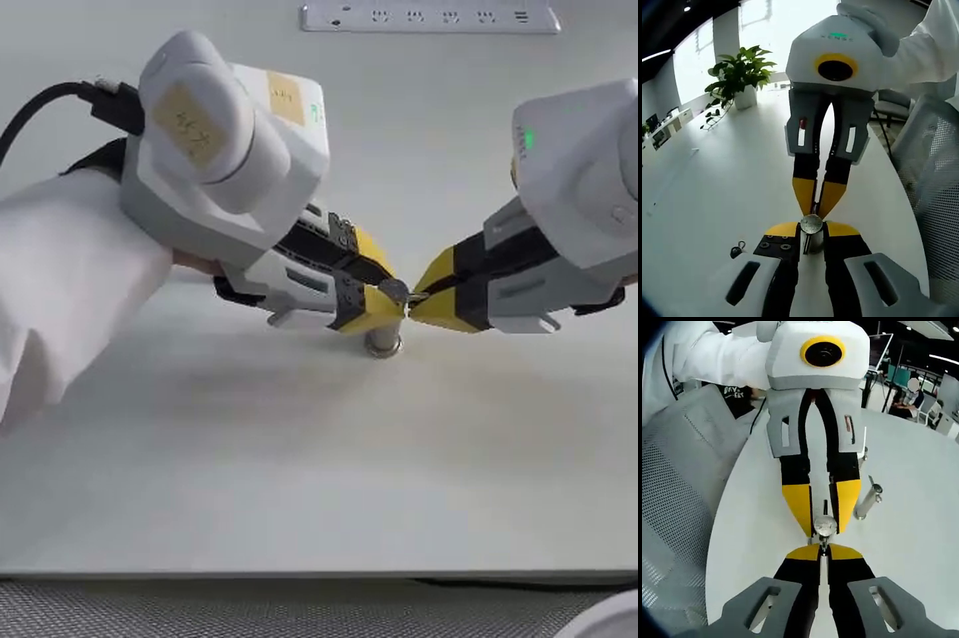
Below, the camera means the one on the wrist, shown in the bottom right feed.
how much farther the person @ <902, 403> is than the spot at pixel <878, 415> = 1.056 meters
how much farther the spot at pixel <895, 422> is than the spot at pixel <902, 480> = 0.206 meters
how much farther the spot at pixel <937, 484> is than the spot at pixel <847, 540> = 0.060 meters
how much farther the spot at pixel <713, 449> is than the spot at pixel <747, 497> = 0.031 meters
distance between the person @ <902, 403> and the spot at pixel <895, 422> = 1.850 meters
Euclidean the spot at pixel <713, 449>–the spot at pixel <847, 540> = 0.276 meters
